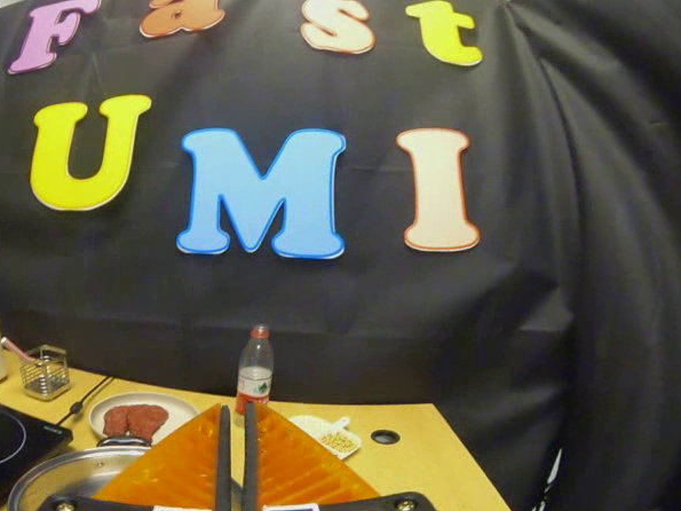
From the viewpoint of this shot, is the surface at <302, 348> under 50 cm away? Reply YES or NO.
NO
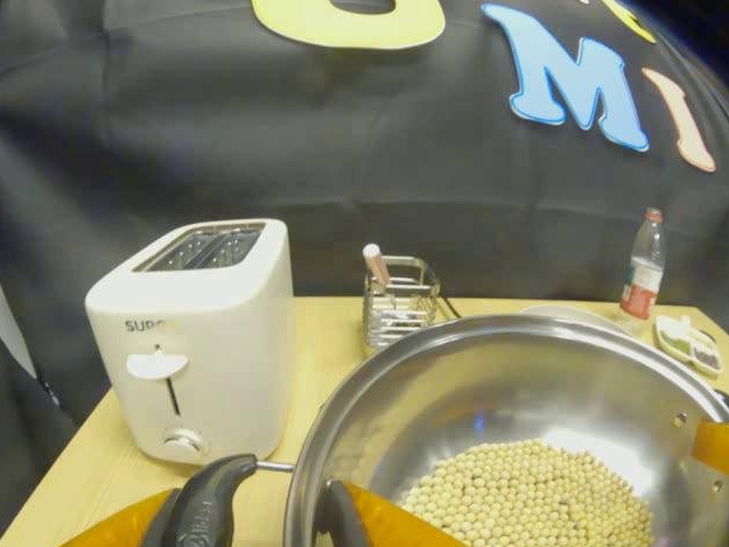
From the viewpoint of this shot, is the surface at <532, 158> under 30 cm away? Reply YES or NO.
NO
